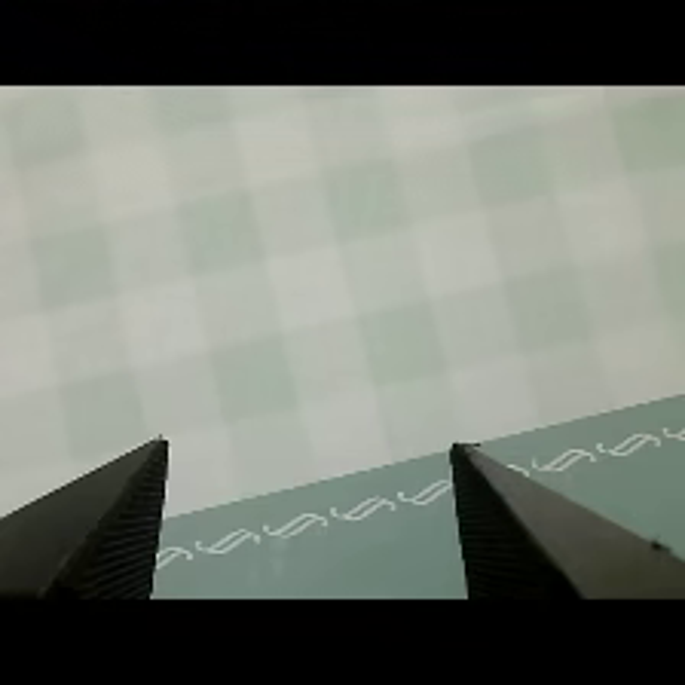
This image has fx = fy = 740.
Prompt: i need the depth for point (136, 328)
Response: 0.376 meters

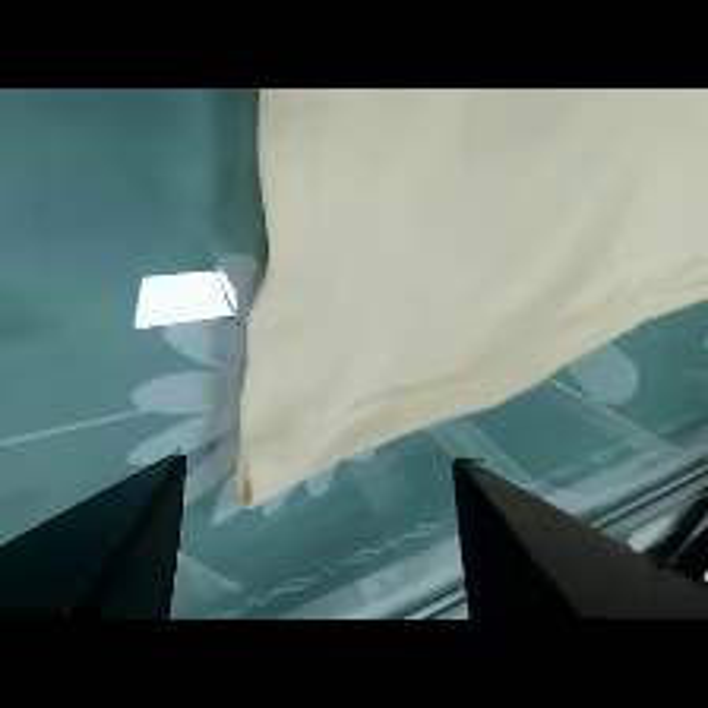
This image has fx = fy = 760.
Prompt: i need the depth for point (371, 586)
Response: 0.362 meters

